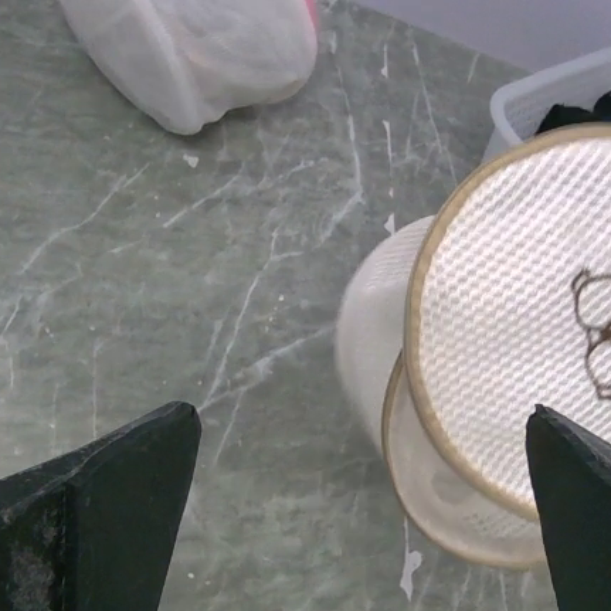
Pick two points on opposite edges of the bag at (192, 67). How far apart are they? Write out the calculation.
Physical size ≈ 15.5 cm
Endpoints: (98, 67), (312, 67)
Size in the image = 312 − 98 = 214 px
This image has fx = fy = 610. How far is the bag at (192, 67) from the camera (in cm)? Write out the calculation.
Depth = focal length × physical size / size in the image = 610 × 15.5 / 214 = 44.2 cm
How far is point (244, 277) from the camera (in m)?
0.47
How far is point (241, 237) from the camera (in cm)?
48.5
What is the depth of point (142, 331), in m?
0.42
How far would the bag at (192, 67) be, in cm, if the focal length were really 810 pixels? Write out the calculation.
Depth = focal length × physical size / size in the image = 810 × 15.5 / 214 = 58.7 cm
